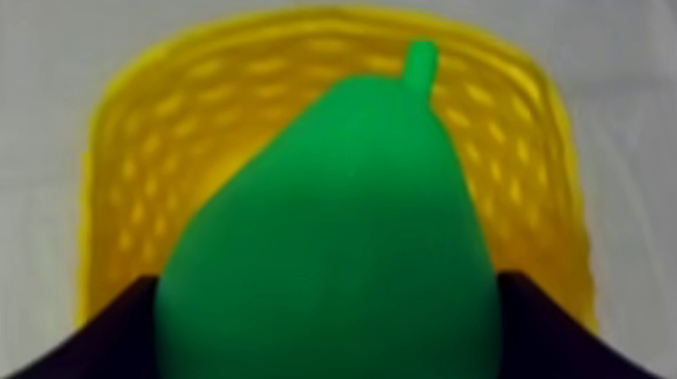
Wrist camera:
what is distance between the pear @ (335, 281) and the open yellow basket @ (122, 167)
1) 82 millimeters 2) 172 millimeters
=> 2
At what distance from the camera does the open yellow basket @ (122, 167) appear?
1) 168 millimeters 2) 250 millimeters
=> 2
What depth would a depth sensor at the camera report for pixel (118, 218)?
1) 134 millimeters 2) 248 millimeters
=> 2
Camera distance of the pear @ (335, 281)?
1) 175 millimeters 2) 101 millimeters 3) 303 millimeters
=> 2
